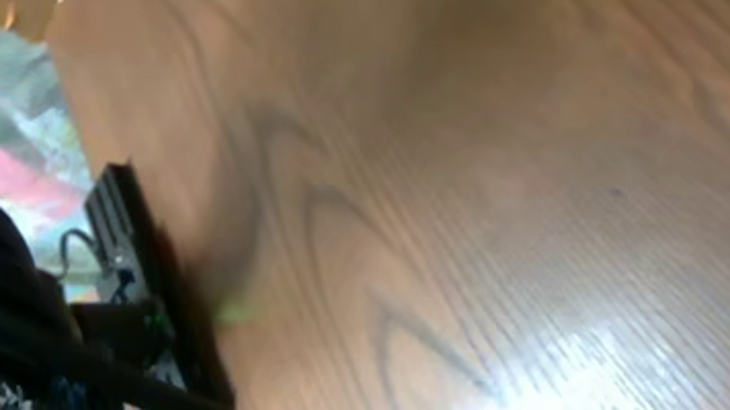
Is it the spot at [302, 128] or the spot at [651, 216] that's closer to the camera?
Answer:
The spot at [651, 216].
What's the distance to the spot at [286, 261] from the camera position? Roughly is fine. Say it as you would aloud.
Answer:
Twenty inches.
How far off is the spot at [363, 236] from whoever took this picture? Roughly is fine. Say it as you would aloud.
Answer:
Eighteen inches.
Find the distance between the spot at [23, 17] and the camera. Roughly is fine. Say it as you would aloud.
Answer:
Thirty-six inches.
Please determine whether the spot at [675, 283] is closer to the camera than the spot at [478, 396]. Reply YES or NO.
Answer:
YES.
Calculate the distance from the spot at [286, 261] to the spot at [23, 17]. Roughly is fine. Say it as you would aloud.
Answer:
Twenty-five inches.
